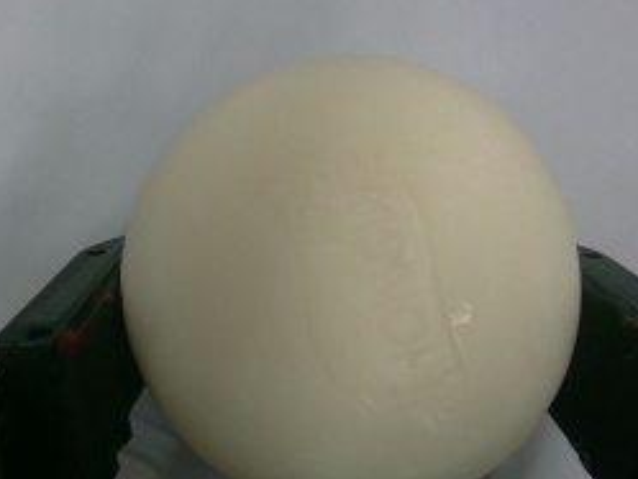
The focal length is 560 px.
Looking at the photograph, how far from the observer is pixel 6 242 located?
4.48 inches

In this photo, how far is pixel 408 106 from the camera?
0.246 ft

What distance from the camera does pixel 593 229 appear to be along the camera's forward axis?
11.9 centimetres

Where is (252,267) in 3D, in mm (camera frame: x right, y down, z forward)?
(-8, 4, 69)

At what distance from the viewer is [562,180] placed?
121 mm

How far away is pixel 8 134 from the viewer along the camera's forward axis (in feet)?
0.389

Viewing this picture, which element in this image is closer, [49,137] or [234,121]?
[234,121]

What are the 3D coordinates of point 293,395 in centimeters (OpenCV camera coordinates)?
(-0.3, 1.9, 6.7)

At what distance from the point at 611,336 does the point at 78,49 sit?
11.9 cm

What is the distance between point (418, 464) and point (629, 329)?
3.4cm

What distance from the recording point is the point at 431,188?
0.070m

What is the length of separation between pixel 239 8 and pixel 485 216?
0.084 metres

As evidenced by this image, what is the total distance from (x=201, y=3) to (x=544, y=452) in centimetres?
12.0

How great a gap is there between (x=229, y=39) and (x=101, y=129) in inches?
1.37

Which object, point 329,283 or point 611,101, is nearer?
point 329,283

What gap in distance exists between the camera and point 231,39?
0.409 feet

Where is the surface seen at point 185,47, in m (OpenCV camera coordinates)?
(-0.030, -0.043, 0.124)

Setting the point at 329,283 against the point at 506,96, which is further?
the point at 506,96

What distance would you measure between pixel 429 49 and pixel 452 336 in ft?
0.260

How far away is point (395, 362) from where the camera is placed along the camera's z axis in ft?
0.222

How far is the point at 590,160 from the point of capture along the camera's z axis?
0.122 m
